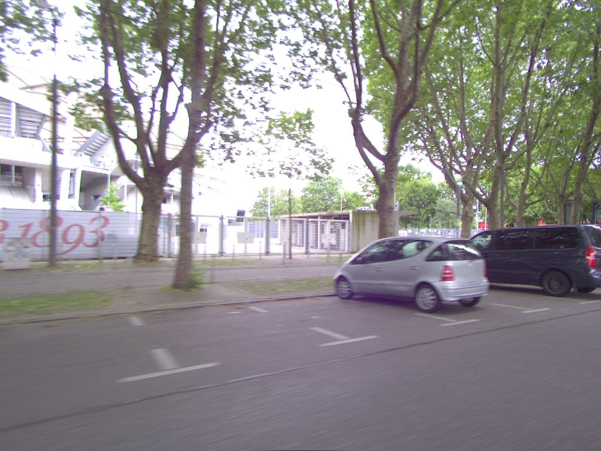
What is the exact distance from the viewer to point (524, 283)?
12536mm

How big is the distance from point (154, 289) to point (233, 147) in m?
10.1

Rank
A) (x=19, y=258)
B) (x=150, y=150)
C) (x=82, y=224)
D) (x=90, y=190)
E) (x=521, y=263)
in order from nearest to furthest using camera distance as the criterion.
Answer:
(x=521, y=263), (x=19, y=258), (x=150, y=150), (x=82, y=224), (x=90, y=190)

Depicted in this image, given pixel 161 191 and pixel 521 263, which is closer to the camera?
pixel 521 263

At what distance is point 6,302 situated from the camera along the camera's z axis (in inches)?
320

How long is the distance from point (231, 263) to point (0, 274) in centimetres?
801

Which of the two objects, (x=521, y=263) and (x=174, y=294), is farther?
(x=521, y=263)

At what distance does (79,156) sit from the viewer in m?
66.6

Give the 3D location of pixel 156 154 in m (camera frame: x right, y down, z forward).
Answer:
(-6.51, -3.10, 16.83)

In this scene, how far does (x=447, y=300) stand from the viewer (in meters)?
8.67

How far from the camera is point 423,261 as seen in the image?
7668 mm

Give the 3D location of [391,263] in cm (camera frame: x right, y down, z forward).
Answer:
(206, 81, 829)

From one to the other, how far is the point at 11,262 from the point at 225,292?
30.8ft

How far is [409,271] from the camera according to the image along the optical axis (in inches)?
309

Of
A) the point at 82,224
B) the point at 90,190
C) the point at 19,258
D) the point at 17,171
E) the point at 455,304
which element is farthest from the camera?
the point at 90,190

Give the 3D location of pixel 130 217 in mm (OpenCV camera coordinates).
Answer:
(-9684, -453, 21170)

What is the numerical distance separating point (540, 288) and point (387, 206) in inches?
211

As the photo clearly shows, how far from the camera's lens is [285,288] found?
425 inches

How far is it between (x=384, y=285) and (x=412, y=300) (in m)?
0.94

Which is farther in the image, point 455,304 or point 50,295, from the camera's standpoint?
point 50,295

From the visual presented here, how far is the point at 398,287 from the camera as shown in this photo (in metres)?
8.18

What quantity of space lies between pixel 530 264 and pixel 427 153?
21176 millimetres

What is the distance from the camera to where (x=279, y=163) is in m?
19.8
